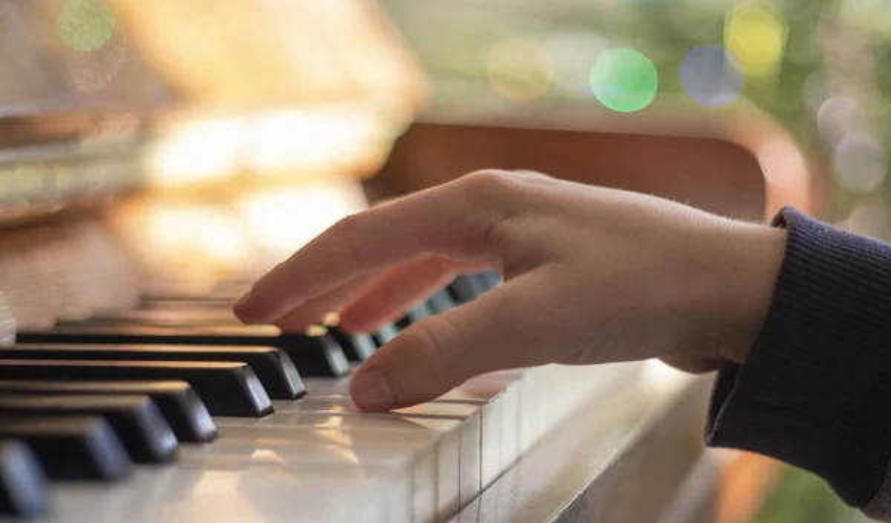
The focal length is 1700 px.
Question: length the black piano key at (207, 335) please
Answer: Around 9.0 centimetres long.

